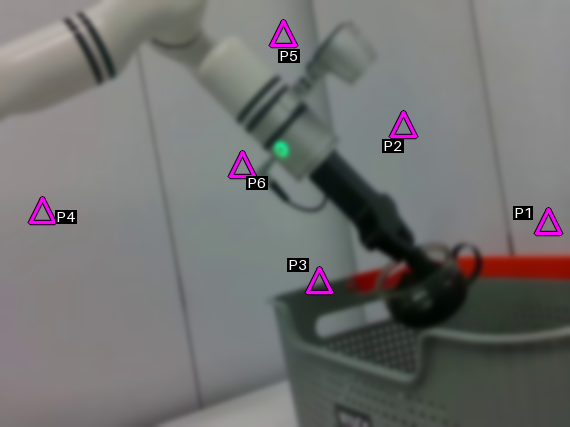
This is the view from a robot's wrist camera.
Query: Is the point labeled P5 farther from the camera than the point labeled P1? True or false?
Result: True
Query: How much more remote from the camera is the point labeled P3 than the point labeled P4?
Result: The gap is 8.0 in.
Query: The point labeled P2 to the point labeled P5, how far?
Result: approx 13.5 in
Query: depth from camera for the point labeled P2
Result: 30.8 in.
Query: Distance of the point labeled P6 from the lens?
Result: Close to 37.3 in.
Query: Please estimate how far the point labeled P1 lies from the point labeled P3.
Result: Around 19.6 in.
